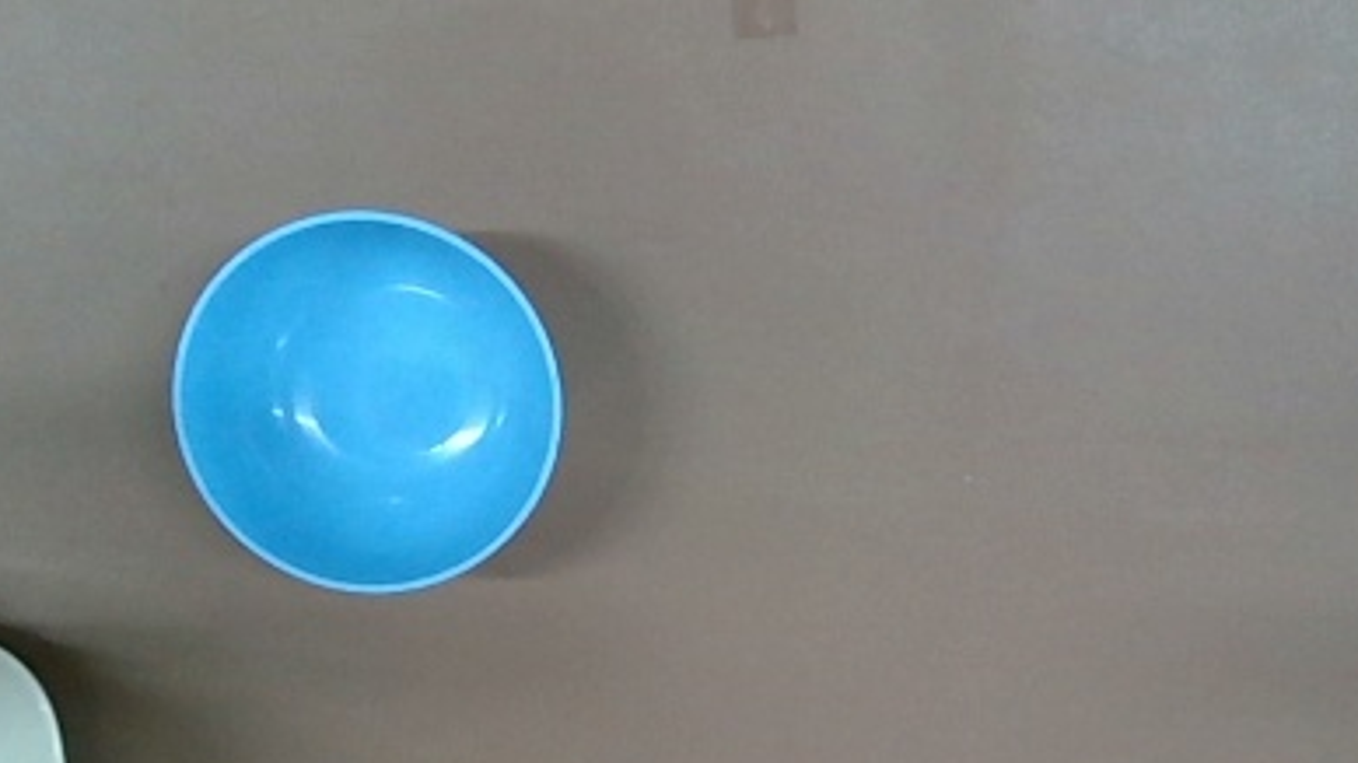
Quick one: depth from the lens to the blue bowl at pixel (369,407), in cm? 51.9 cm
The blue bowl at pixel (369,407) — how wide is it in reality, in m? 0.136 m
